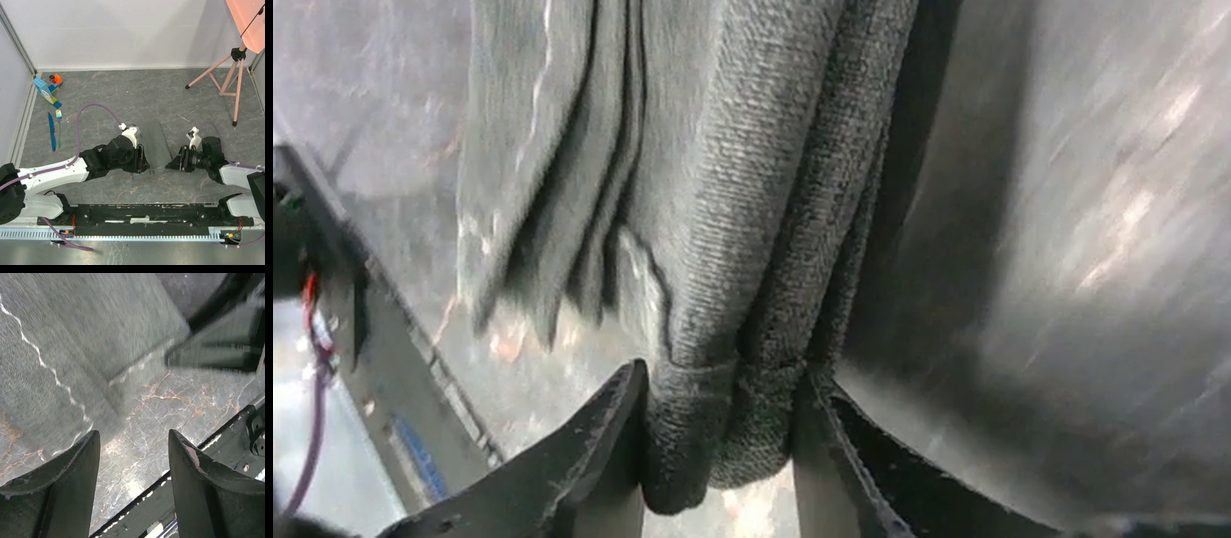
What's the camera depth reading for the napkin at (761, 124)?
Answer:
11.6 cm
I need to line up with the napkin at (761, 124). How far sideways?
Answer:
0.7 cm to the right
